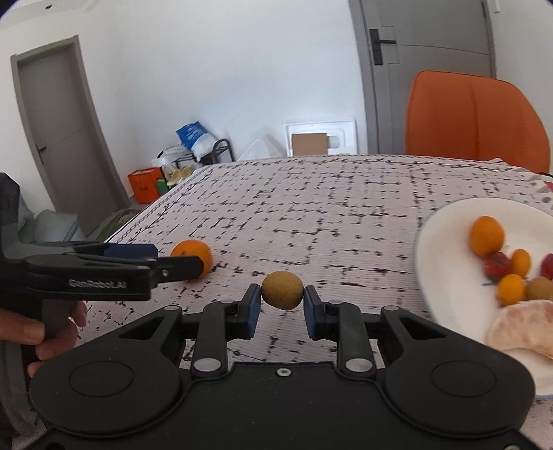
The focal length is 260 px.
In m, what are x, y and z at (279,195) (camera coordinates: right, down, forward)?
(-0.005, -0.046, 0.359)

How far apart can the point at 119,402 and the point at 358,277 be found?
0.659ft

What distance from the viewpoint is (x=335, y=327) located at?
0.092m

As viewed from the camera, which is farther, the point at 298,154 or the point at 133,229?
the point at 298,154

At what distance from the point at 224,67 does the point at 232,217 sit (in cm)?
168.1

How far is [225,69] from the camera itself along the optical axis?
1.540m

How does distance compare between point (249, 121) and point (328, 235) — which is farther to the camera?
point (249, 121)

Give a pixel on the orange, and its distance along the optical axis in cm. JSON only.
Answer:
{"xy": [193, 248], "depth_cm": 23.5}

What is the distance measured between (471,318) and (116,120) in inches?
114.60

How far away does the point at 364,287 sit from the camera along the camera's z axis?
7.93 inches

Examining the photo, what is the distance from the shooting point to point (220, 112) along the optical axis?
176.2 centimetres

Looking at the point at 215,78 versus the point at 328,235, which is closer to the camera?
the point at 328,235

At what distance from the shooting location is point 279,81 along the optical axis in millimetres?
1496

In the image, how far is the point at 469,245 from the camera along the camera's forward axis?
0.631 feet

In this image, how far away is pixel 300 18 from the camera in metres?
1.195

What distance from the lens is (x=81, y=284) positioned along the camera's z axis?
107mm

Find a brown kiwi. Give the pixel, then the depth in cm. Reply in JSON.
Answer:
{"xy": [282, 290], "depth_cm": 13.0}

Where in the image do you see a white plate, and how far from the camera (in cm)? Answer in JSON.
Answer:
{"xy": [446, 249], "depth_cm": 18.8}

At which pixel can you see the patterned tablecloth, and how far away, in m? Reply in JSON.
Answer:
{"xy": [328, 221], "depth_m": 0.281}

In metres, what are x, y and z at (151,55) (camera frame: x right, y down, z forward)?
(-1.088, -1.432, 1.571)

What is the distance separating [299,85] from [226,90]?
0.545 m
